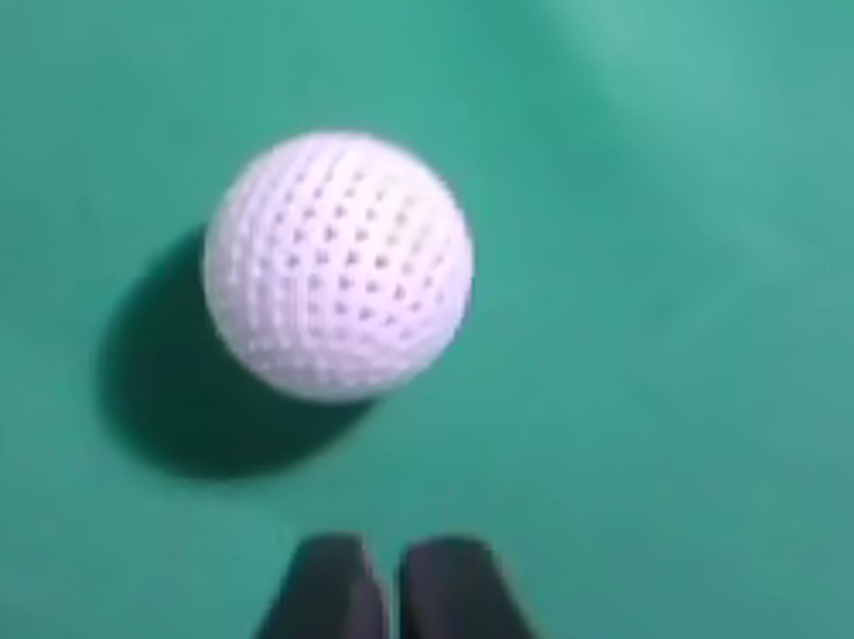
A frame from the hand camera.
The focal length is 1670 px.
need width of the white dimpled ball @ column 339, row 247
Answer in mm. 38 mm
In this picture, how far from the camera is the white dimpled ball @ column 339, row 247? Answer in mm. 226 mm
